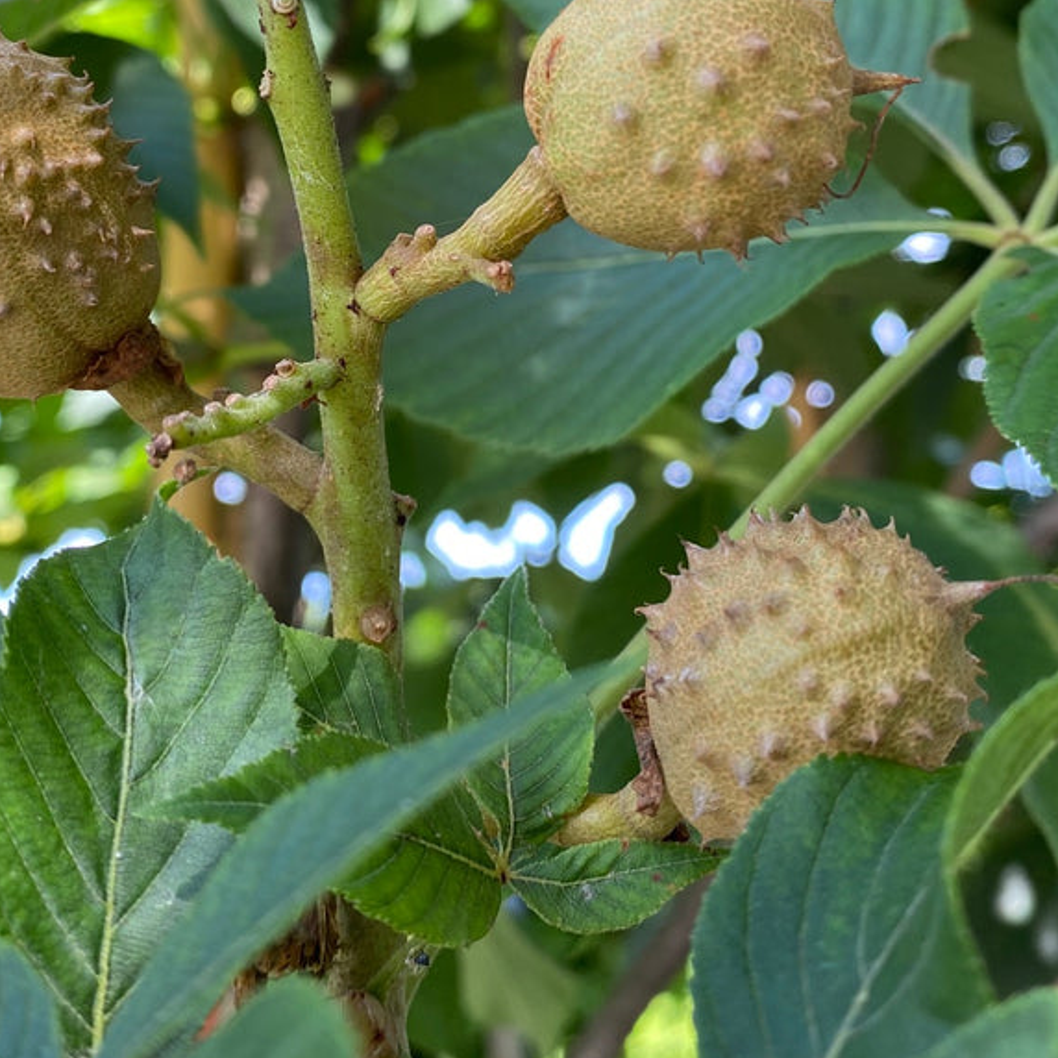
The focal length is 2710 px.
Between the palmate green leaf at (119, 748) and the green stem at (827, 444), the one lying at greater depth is the green stem.
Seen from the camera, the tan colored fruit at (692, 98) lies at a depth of 30.6 centimetres.
